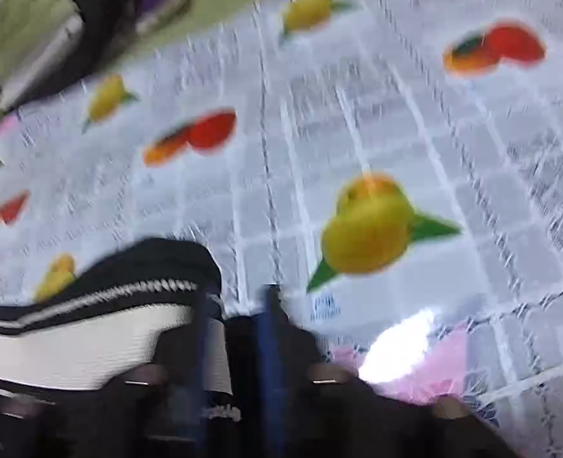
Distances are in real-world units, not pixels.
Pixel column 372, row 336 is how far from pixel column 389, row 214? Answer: About 6.6 centimetres
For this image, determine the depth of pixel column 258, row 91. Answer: About 30.3 centimetres
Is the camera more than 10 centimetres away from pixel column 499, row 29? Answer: Yes
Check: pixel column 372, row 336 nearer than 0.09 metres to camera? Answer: No
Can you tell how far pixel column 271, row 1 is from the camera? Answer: About 38.7 centimetres
